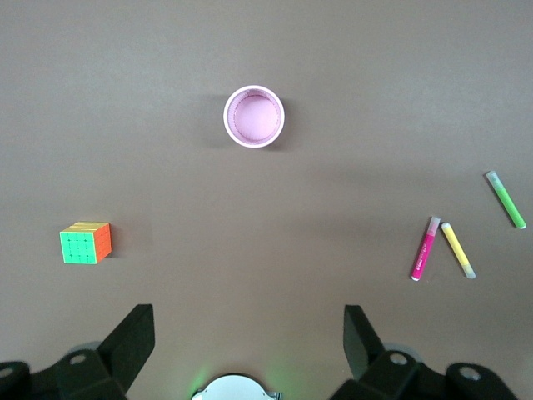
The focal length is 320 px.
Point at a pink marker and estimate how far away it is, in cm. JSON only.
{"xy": [434, 224], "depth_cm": 61.3}
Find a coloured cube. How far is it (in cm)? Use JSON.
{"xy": [86, 241], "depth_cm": 56.1}
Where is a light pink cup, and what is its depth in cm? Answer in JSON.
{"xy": [254, 112], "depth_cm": 56.0}
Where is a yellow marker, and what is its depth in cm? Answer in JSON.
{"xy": [448, 232], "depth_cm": 61.5}
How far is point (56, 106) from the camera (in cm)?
56.0
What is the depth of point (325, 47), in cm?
54.0
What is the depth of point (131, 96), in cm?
55.7
